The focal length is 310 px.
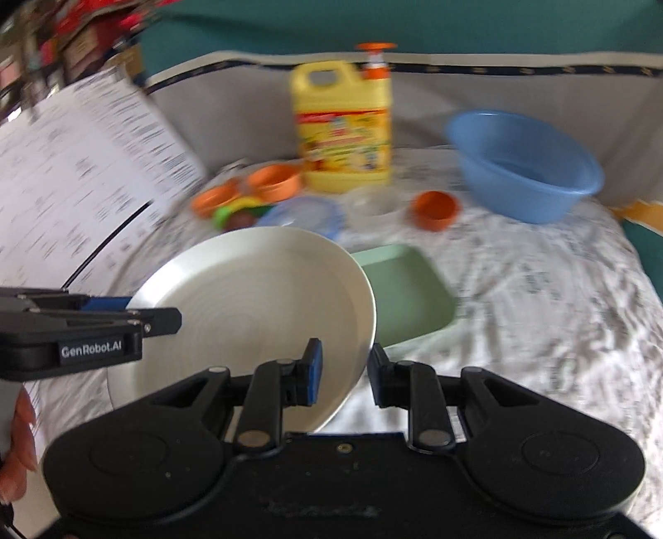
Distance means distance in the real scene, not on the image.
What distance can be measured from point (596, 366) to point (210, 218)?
0.61 meters

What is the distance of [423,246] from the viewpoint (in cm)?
40.2

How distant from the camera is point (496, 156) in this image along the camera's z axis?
530mm

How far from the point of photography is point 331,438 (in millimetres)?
57

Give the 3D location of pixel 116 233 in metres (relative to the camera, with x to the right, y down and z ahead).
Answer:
(-0.435, -0.078, 0.472)

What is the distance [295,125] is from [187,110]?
31.0cm

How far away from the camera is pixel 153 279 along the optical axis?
0.626ft

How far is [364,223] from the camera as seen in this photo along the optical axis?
0.44 meters

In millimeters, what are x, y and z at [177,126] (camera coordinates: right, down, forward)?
(-438, -393, 668)

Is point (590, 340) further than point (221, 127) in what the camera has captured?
No

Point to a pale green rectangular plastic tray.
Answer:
(408,290)

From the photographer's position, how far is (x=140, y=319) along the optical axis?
149 millimetres

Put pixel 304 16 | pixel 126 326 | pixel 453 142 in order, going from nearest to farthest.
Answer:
pixel 126 326 < pixel 453 142 < pixel 304 16

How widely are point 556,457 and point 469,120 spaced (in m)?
0.58

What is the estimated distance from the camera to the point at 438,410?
66 mm

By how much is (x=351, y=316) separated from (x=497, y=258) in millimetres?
290

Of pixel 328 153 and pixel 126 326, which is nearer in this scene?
pixel 126 326

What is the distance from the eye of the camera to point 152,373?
0.507ft
